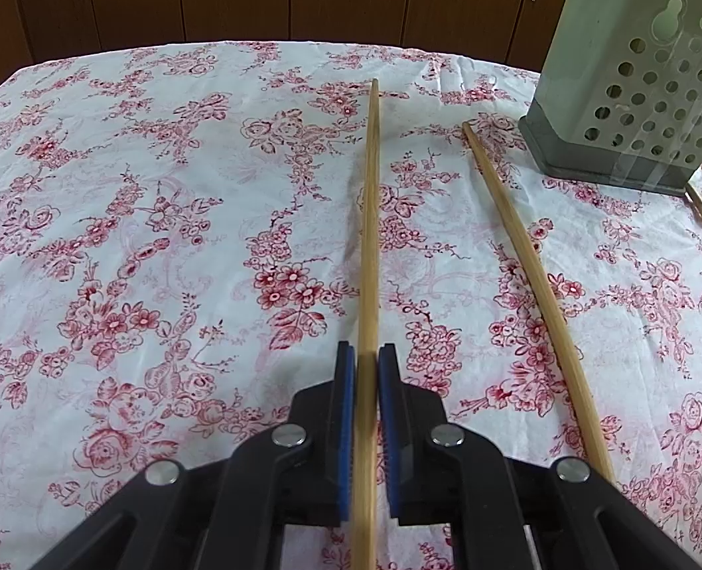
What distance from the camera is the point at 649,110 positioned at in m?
0.160

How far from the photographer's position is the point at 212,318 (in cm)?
13.7

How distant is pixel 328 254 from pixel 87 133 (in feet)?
0.575

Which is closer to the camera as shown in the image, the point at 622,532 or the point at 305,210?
the point at 622,532

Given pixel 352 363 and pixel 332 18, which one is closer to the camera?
pixel 352 363

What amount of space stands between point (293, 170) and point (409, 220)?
60 millimetres

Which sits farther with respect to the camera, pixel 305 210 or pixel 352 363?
pixel 305 210

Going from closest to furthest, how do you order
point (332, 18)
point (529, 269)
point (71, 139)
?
point (529, 269) → point (71, 139) → point (332, 18)

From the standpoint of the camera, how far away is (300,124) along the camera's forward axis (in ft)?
0.680

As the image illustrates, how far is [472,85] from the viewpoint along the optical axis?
0.828ft

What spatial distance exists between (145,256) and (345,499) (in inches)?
4.99

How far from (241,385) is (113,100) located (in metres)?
0.220

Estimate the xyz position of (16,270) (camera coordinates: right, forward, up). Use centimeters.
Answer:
(-15.2, 13.9, 0.3)

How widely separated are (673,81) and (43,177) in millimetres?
344

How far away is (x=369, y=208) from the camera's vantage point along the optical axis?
0.171 meters

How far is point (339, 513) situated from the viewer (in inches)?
2.55

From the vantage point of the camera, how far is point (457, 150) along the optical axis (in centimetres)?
20.5

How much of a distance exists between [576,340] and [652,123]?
13.7 cm

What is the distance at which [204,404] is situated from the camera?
0.392 feet

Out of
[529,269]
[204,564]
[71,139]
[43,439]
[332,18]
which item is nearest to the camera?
[204,564]

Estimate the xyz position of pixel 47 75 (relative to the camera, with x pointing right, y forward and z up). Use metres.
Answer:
(-0.271, 0.249, 0.177)

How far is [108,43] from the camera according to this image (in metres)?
1.125

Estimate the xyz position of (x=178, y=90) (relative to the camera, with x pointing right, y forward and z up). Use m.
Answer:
(-0.113, 0.226, 0.124)
